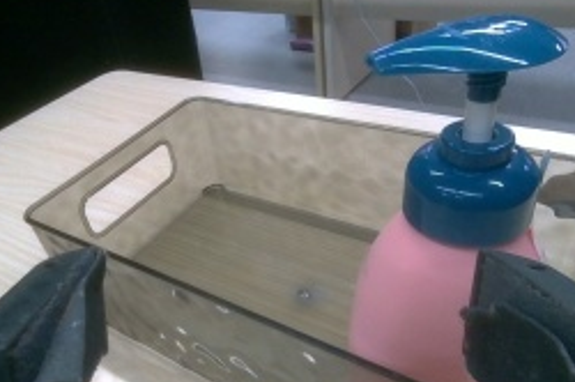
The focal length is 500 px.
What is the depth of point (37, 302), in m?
0.08
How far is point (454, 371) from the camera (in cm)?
16.0
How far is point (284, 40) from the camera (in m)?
2.34
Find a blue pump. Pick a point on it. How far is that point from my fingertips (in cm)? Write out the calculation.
Where the fingertips would meet: at (278, 270), depth ~ 11.2 cm
Blue pump: at (470, 173), depth ~ 14.1 cm
Forward = object depth - fingertip depth = 14.1 - 11.2 = 2.9 cm
Right of the fingertips ~ 5.7 cm
Down from the fingertips ~ -2.6 cm
Straight-line distance = sqrt(forward**2 + right**2 + down**2) = sqrt(2.9**2 + 5.7**2 + (-2.6)**2) = 6.9 cm
